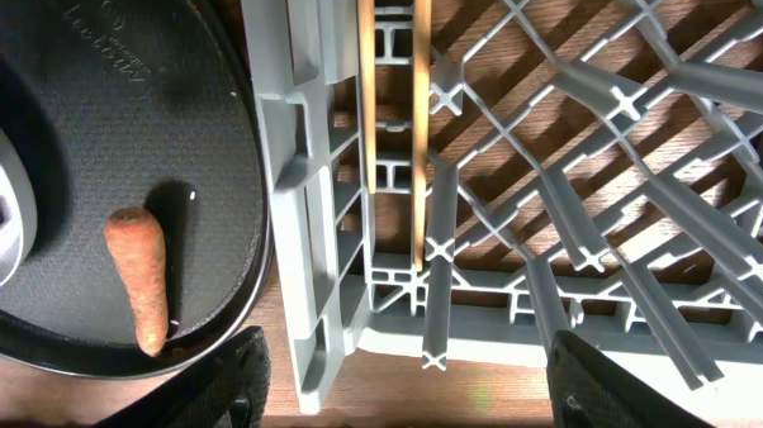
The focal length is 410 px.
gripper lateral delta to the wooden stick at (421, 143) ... Right 0.009 m.
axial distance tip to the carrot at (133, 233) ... 0.145 m.
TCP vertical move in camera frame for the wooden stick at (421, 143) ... Up.
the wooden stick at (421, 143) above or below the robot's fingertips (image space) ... Above.
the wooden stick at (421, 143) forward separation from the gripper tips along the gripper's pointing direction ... 0.129 m.
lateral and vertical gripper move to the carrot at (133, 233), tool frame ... Left 0.164 m, down 0.051 m.
